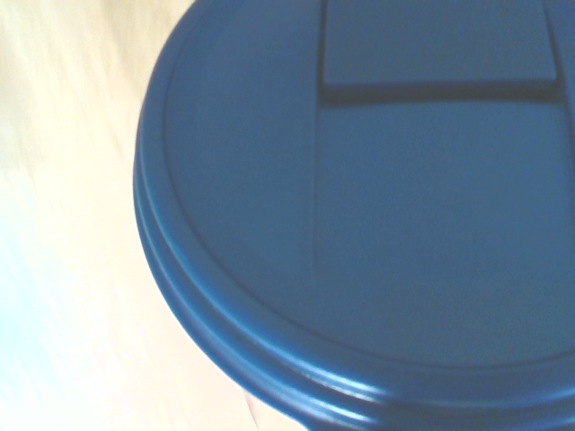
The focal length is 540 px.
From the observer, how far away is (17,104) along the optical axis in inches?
13.13

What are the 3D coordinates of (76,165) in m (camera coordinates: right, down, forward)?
(-0.140, -0.030, 0.362)

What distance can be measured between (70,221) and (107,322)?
10.0cm

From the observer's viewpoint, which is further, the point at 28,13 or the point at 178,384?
the point at 178,384

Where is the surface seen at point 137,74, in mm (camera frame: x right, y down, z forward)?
(-92, -83, 332)

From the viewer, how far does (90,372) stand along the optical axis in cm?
47.1

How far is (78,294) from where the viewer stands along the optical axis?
423 millimetres

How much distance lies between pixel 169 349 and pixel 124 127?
0.684 feet

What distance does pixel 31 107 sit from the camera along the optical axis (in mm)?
336

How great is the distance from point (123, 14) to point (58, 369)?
308 millimetres

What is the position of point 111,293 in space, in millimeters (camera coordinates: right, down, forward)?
(-137, 64, 426)

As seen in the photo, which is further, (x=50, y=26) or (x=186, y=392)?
(x=186, y=392)

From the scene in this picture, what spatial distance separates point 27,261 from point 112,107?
142 millimetres

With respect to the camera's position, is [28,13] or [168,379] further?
[168,379]

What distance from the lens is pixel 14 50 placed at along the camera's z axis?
0.316m

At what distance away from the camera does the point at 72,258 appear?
40.3 cm

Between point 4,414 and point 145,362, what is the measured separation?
0.462 ft

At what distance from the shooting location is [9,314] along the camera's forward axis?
1.399 feet

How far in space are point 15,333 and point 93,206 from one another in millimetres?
141

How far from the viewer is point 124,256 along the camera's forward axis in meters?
0.408

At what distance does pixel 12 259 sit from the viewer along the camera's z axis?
398mm
